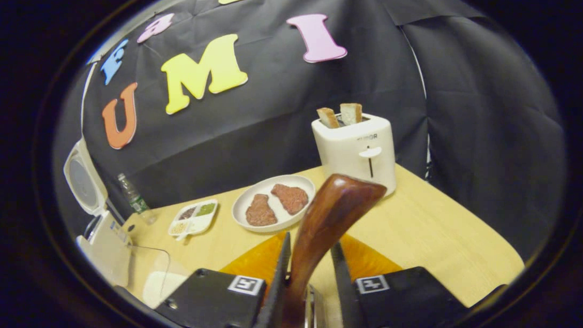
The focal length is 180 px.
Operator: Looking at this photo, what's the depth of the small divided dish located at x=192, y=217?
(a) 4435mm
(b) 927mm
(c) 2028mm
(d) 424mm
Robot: (d) 424mm
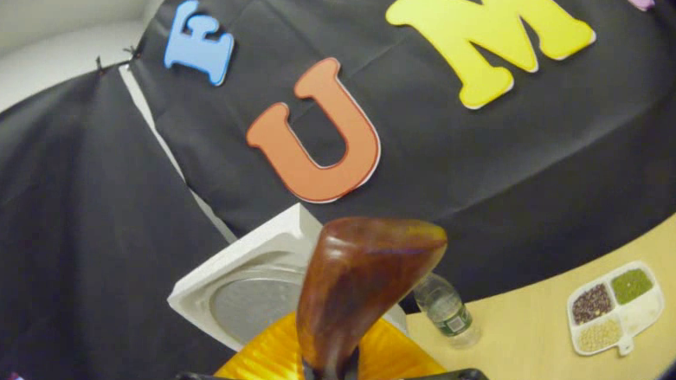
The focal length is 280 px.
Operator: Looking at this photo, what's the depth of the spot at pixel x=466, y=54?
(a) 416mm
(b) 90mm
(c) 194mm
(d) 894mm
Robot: (a) 416mm
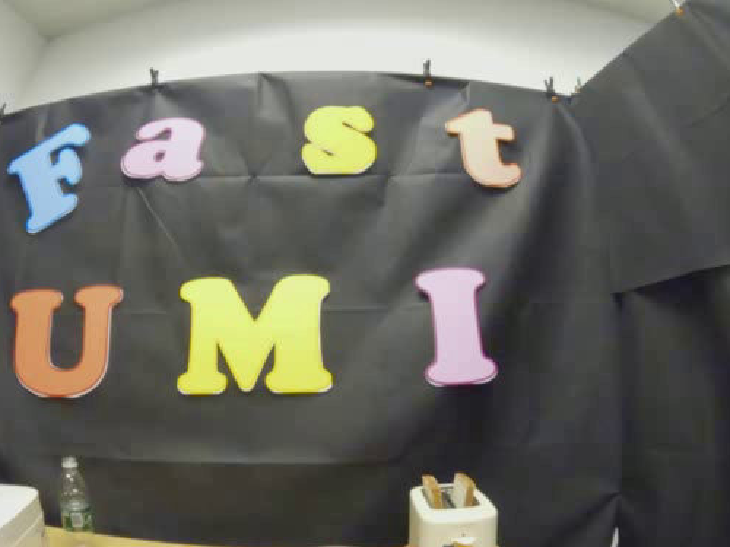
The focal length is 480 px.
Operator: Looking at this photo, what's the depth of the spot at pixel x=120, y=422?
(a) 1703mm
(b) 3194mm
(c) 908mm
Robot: (c) 908mm
